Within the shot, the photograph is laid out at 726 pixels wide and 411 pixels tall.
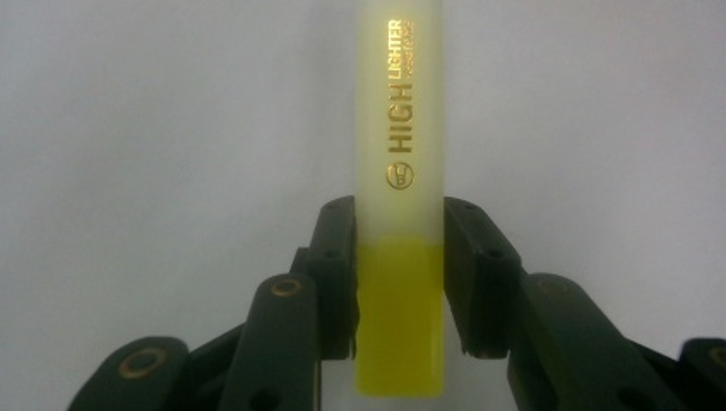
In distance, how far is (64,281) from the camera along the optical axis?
0.119 meters

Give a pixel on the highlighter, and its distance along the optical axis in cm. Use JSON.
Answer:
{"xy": [399, 129], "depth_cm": 8.3}

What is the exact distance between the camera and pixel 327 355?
0.074 meters

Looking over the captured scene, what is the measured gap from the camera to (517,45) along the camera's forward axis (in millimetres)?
149

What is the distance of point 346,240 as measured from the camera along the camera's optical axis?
0.080 m

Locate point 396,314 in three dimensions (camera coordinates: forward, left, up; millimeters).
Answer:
(91, -8, -26)

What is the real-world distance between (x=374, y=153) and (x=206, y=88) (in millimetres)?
83

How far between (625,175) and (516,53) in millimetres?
64

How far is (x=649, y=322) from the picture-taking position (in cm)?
13.3

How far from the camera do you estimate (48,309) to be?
117 mm

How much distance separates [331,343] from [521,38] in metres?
0.140

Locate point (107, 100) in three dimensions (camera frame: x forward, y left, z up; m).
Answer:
(0.130, 0.091, 0.037)

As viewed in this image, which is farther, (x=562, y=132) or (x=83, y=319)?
(x=562, y=132)

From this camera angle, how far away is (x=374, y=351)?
0.092 metres

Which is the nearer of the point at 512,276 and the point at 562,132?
the point at 512,276

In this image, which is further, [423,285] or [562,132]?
[562,132]

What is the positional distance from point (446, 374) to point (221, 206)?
0.094 metres

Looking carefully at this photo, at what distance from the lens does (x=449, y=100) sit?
0.465 feet
